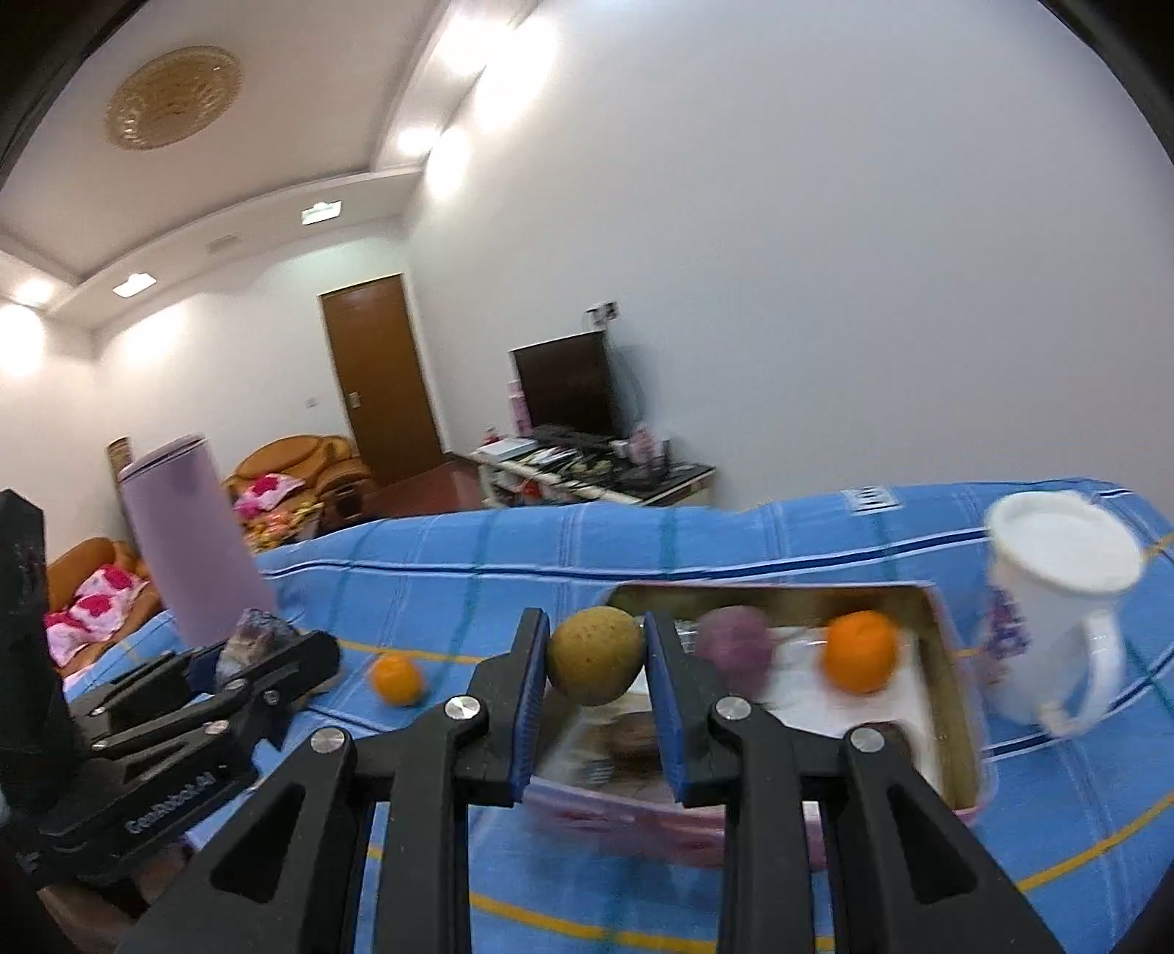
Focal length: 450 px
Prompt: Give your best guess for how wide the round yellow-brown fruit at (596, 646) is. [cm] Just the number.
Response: 2.4

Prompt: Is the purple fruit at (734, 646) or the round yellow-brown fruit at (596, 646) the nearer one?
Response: round yellow-brown fruit

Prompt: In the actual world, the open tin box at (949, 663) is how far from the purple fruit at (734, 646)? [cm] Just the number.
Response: 11.6

